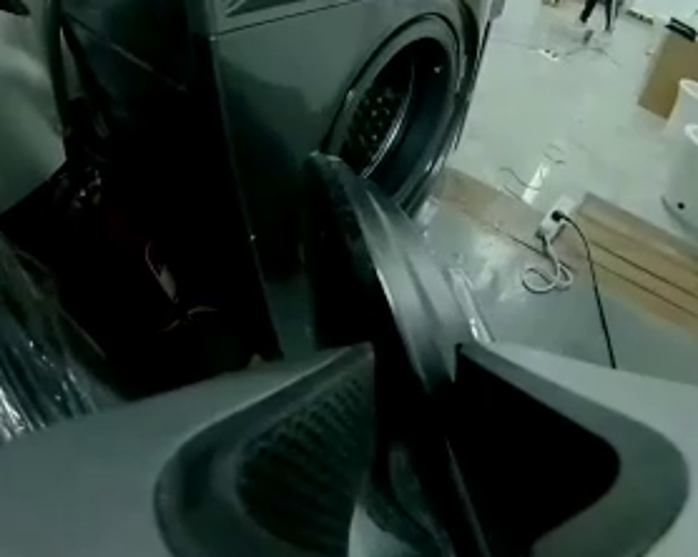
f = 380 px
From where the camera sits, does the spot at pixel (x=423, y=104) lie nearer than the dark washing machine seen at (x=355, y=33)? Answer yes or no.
no

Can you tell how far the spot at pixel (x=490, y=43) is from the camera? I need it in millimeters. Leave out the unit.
2545

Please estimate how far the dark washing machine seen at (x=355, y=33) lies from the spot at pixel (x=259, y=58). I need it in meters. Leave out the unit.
0.115

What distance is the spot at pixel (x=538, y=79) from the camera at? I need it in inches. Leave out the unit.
87.7

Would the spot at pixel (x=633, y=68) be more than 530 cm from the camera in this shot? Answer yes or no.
no

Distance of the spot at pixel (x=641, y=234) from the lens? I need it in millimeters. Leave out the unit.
1297

